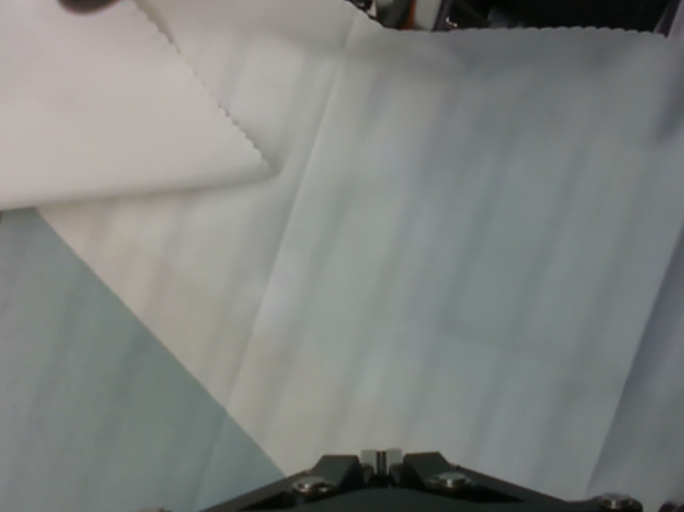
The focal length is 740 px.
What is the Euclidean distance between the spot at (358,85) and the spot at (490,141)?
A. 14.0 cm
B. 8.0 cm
B
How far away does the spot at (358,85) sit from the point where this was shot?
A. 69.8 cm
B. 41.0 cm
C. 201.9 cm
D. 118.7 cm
B
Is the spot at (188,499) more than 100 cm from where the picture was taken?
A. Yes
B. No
B
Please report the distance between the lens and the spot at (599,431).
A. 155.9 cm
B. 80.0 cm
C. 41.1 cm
C
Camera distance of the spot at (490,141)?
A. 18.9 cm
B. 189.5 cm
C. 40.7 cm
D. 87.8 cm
C
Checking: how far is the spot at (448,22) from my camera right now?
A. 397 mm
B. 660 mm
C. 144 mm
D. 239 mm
A
